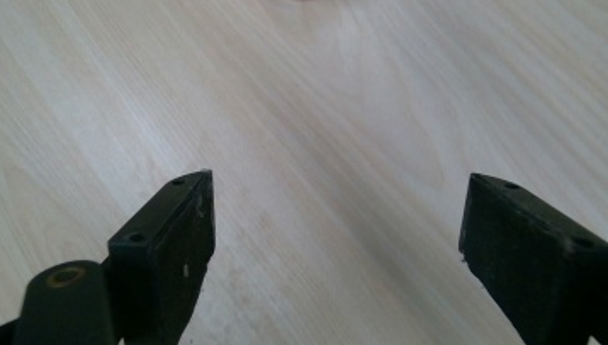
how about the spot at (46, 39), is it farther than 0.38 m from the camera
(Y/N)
N

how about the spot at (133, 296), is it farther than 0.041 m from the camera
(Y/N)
Y

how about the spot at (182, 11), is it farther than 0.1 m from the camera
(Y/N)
Y

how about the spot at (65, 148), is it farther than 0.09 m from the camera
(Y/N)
Y

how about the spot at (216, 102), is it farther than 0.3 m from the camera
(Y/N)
N

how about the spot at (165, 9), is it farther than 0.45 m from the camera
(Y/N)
N

